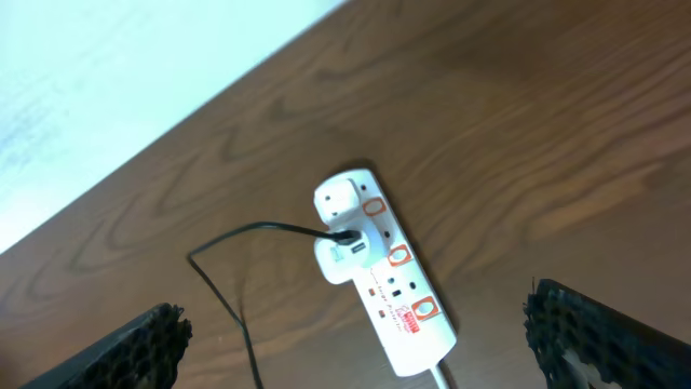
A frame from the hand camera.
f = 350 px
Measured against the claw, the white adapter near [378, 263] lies right.
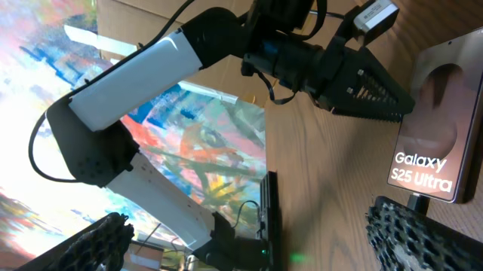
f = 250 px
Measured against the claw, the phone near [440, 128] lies right.
